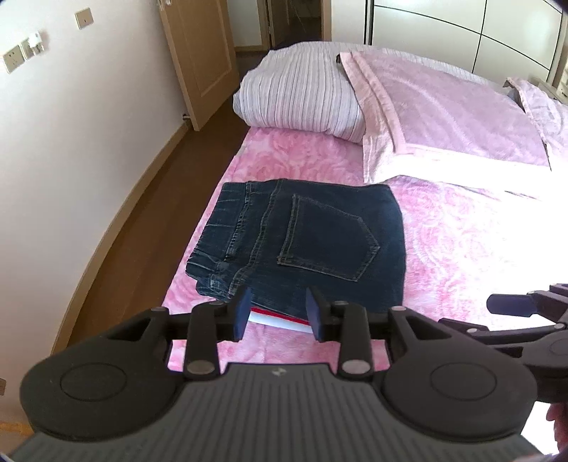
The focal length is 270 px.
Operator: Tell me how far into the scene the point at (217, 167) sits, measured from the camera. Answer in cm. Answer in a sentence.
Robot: From the lens, the point at (217, 167) is about 141.3 centimeters away.
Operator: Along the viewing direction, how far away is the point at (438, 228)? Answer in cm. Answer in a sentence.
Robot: Measured from the camera, the point at (438, 228) is 52.8 centimeters away.
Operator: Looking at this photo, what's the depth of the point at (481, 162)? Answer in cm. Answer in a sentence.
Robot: The range from the camera to the point at (481, 162) is 49.2 centimeters.
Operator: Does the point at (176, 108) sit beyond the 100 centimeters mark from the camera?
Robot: yes
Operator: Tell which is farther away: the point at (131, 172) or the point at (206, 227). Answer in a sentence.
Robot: Measured from the camera, the farther of the point at (131, 172) and the point at (206, 227) is the point at (131, 172).
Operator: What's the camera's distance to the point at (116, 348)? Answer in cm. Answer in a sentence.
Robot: In camera coordinates, the point at (116, 348) has a depth of 6.1 centimeters.
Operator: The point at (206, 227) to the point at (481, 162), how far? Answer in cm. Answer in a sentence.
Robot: The distance from the point at (206, 227) to the point at (481, 162) is 63.4 centimeters.
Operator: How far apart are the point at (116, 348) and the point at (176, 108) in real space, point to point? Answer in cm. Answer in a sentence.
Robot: distance from the point at (116, 348) to the point at (176, 108) is roughly 171.1 centimeters
